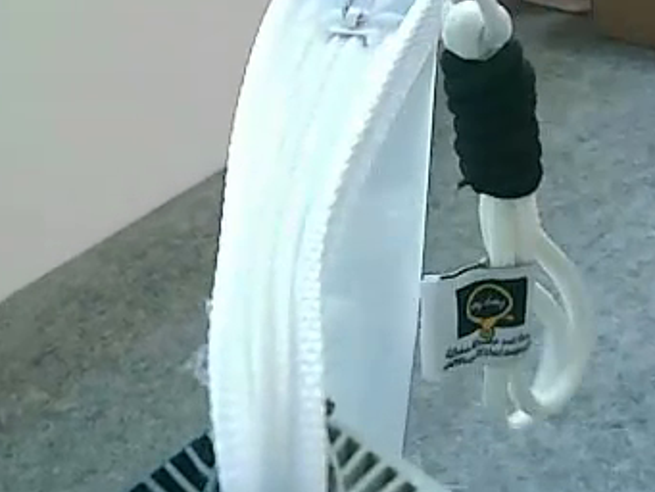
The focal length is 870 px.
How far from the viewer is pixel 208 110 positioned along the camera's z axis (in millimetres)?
545

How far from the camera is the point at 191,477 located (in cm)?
11.4

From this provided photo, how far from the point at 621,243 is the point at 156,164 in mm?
275

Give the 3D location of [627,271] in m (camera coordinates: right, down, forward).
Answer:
(0.135, 0.012, 0.400)

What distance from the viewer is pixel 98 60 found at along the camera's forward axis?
490 mm

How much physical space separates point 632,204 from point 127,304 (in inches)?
10.52

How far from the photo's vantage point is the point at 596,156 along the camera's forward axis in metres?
0.479

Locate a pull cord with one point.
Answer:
[492,116]

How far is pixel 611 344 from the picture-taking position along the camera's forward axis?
366 mm

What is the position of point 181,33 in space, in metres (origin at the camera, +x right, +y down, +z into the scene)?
(-0.086, -0.125, 0.516)

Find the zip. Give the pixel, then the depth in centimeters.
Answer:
(291,279), 11.8 centimeters

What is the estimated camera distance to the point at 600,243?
0.421 m

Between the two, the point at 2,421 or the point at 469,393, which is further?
the point at 2,421

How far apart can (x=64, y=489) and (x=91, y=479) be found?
1.3 cm

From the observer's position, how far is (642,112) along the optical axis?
0.506 m

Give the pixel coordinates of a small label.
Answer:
(477, 323)

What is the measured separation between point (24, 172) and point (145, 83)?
0.286 feet

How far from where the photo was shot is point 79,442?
0.393 meters

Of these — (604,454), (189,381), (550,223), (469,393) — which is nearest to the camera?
(604,454)

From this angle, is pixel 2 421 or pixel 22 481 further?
pixel 2 421
